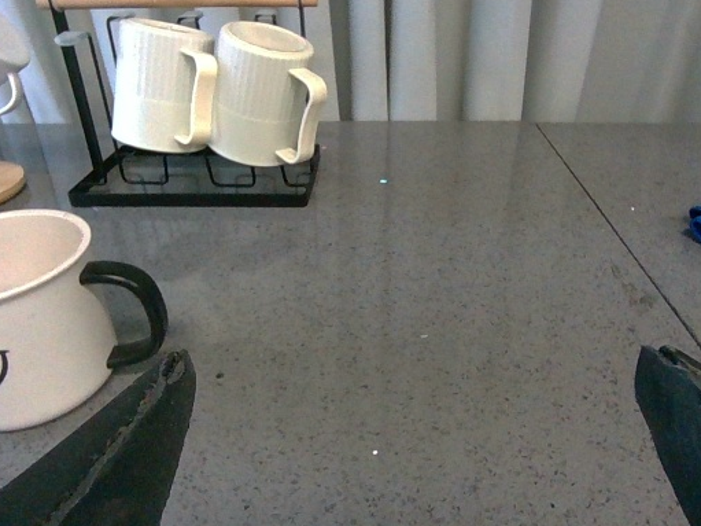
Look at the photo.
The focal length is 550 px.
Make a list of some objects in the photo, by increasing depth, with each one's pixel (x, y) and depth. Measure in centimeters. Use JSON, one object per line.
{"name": "white mug", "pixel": [258, 102], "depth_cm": 43.1}
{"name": "white mug", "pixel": [155, 74], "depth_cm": 43.3}

